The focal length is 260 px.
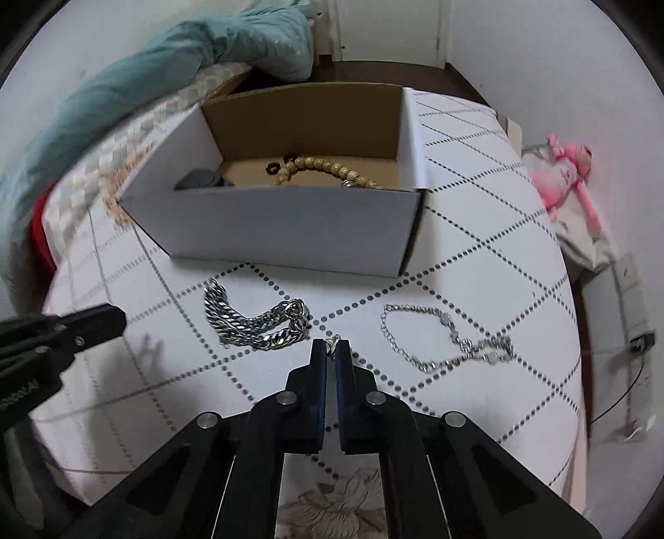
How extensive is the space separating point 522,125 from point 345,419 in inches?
47.68

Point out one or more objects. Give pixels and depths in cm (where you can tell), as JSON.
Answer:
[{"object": "small gold charm", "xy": [332, 342]}, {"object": "beige bead bracelet", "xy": [328, 168]}, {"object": "pink toy", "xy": [569, 170]}, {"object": "heavy silver chain", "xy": [257, 321]}, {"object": "thin silver bracelet", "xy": [452, 337]}, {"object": "white cardboard box", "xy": [290, 224], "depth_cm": 11.8}]

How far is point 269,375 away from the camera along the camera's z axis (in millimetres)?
130

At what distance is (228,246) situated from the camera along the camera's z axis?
147mm

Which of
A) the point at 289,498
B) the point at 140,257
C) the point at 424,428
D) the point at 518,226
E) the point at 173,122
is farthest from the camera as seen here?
the point at 173,122

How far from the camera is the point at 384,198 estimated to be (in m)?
0.093

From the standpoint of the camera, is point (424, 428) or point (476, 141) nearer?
point (424, 428)

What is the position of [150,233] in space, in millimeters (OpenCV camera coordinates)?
(-125, -34, 145)

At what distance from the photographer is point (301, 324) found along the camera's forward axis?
14.1cm

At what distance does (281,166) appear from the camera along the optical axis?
20.2 cm

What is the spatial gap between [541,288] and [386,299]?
0.379 feet

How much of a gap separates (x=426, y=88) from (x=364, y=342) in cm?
169.7

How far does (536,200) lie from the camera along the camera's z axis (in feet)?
0.547

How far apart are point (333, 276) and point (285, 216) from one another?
2.11 inches

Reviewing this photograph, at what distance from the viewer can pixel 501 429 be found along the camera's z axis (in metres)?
0.101

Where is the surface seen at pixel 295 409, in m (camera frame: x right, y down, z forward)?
(-0.011, 0.040, 0.073)

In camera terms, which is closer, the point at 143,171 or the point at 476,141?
the point at 143,171

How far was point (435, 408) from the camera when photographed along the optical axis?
0.372ft
